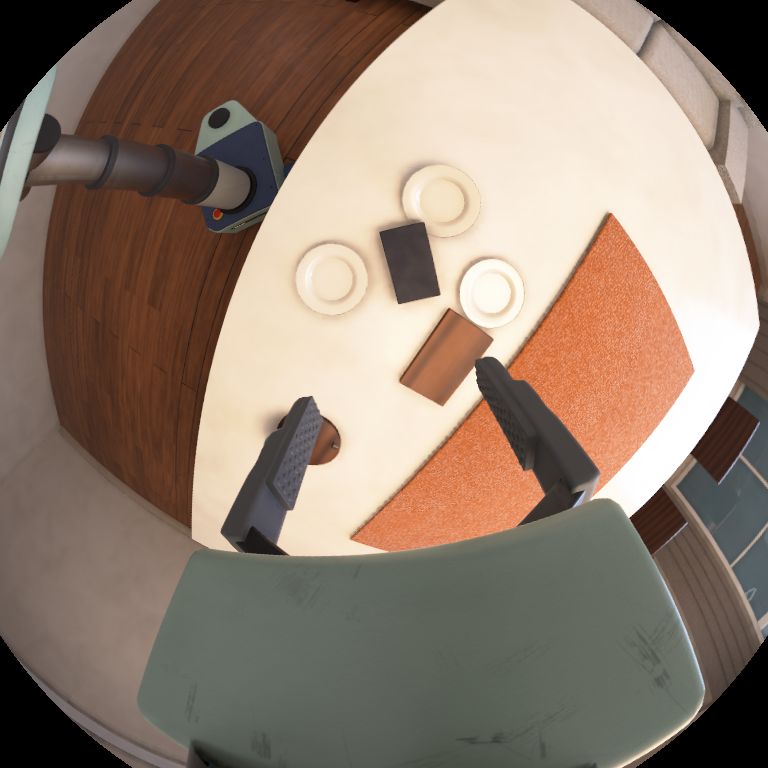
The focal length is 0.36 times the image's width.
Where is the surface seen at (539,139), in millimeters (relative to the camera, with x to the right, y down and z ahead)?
(271, -427, 292)

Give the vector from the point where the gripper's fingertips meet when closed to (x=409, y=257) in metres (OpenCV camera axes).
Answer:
(0.033, -0.195, 0.253)

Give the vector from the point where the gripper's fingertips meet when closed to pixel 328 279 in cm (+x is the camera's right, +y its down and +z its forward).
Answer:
(-9.6, -17.4, 28.9)

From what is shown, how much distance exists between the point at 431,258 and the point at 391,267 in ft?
0.21

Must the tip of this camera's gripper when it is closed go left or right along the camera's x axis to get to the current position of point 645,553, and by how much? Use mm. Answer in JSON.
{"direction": "right", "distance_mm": 32}

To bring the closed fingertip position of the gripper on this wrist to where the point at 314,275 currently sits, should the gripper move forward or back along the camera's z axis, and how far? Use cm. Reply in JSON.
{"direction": "forward", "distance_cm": 28.6}

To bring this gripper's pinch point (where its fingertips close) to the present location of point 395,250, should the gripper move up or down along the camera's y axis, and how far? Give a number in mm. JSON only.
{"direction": "up", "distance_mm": 204}

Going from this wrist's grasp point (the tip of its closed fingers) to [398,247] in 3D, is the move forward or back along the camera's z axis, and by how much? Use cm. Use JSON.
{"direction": "forward", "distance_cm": 24.6}

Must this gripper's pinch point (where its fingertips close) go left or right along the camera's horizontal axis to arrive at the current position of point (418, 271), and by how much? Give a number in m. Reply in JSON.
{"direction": "right", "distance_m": 0.047}

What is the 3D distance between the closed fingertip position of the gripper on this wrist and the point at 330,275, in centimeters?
35.0

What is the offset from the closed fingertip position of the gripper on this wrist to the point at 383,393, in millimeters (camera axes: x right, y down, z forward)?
(-6, 14, 388)

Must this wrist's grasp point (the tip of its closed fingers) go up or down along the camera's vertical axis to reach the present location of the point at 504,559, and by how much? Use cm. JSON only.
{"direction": "down", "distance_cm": 2.1}

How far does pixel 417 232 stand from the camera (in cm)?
36.8

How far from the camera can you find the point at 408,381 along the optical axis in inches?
19.49

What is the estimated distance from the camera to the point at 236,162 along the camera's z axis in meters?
0.69

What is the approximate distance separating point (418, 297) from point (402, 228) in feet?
0.37

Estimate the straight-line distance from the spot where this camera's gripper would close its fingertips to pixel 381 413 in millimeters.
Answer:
413

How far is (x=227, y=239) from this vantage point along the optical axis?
1036 mm

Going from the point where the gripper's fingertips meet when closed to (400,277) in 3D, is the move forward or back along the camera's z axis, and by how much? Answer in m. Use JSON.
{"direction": "forward", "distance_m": 0.269}

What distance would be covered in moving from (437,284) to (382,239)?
4.32 inches
